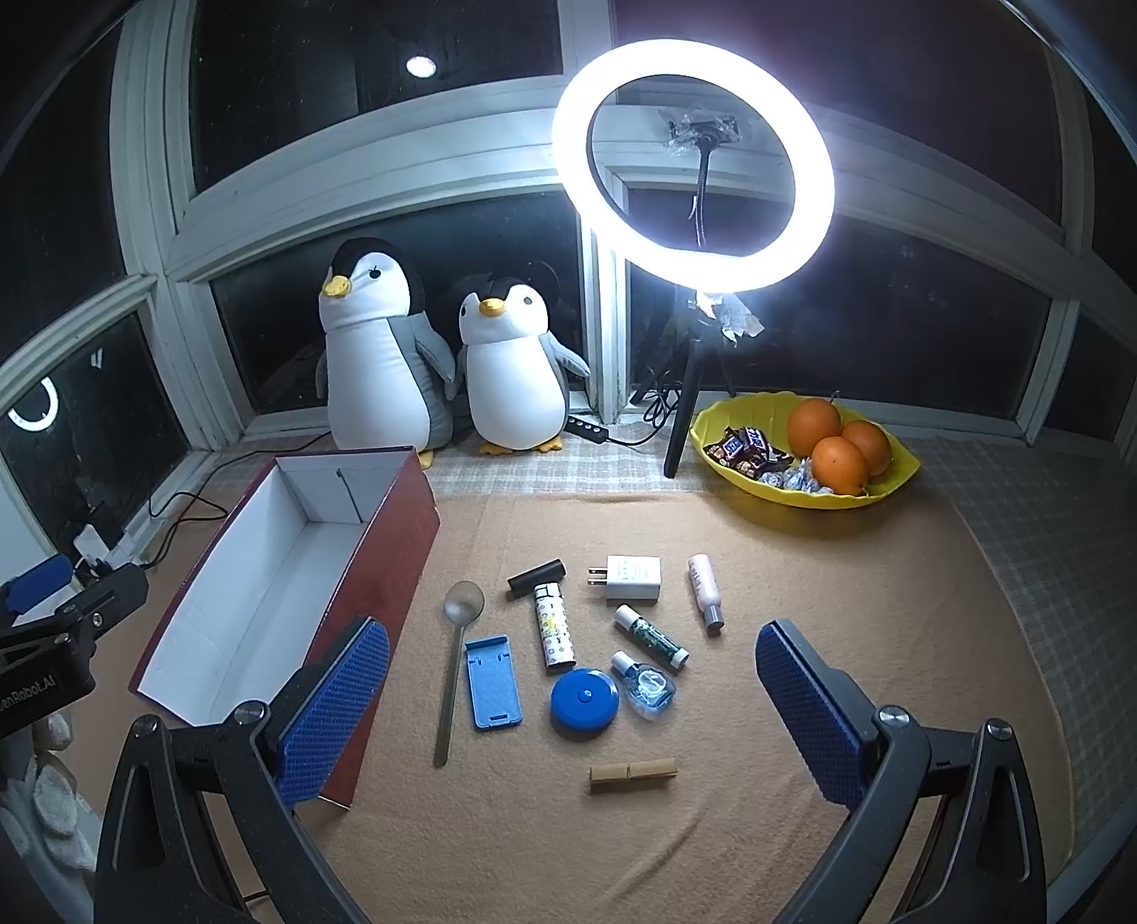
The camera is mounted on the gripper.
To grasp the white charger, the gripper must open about 3.9 cm.
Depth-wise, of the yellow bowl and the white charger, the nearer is the white charger.
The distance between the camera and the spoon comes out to 37.3 cm.
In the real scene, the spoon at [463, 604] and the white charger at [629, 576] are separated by 14.9 cm, point to point.
